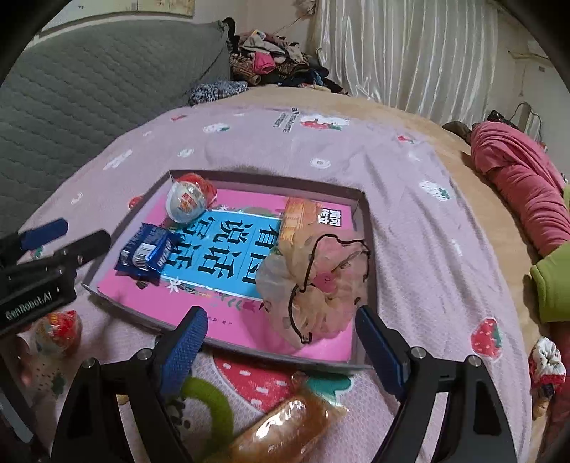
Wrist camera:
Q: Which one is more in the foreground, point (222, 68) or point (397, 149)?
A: Point (397, 149).
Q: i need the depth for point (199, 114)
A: About 59.8 centimetres.
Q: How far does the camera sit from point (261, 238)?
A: About 25.7 centimetres.
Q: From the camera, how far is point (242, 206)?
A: About 29.3 centimetres.
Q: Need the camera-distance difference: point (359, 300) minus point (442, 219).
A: About -11.1 centimetres.
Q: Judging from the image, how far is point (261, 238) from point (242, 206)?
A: About 6.5 centimetres.
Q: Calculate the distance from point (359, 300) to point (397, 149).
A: About 47.2 centimetres.
